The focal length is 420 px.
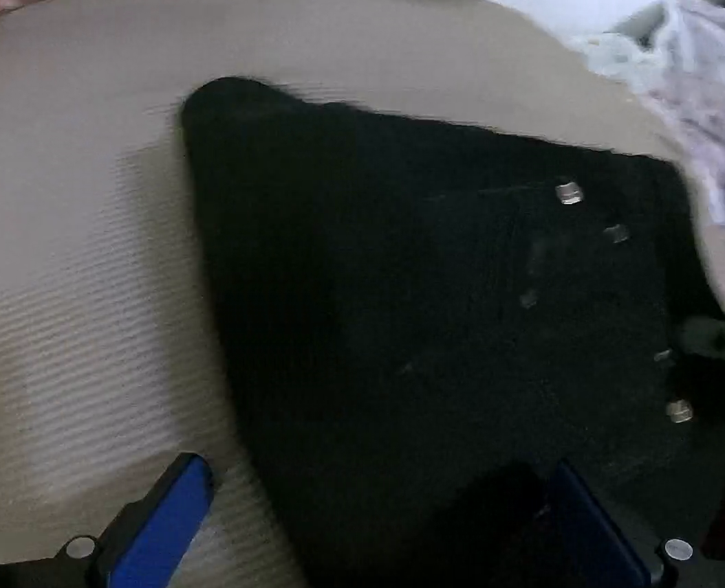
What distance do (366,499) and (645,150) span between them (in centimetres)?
51.1

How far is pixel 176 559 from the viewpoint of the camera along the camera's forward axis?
0.257ft

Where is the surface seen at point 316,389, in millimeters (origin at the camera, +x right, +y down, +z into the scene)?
(-12, 25, 109)

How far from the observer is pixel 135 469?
100mm

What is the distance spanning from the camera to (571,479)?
89 millimetres

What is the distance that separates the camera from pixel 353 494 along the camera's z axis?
0.321ft

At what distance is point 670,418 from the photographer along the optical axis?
0.445ft

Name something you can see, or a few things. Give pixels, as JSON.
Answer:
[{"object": "black pants", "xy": [435, 319]}, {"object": "beige bed", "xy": [1, 256]}]

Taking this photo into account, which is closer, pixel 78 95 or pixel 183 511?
pixel 183 511

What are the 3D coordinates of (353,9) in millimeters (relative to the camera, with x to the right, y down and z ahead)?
(-10, -247, 306)

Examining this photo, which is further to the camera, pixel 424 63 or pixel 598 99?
pixel 598 99

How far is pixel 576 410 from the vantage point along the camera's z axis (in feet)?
0.414

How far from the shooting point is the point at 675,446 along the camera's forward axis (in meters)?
0.128

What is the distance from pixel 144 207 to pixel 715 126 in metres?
1.074

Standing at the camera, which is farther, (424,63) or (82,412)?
(424,63)

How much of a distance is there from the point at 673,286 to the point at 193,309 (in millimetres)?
211

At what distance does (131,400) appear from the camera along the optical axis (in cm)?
11.0

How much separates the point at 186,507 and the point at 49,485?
0.047 meters
